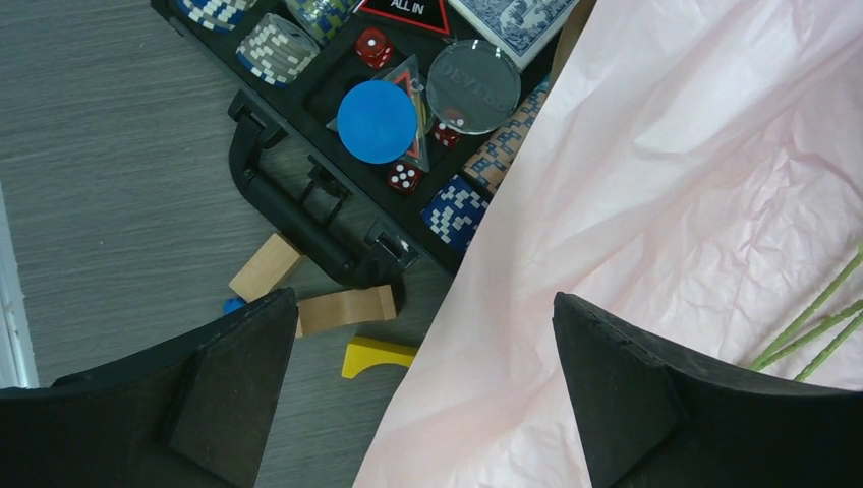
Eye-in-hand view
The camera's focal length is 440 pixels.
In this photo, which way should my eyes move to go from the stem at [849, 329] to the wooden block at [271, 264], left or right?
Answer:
left
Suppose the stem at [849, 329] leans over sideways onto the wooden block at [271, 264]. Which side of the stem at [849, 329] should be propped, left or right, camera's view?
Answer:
left
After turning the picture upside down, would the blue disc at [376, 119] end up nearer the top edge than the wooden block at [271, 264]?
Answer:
no
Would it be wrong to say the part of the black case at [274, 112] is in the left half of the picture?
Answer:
no
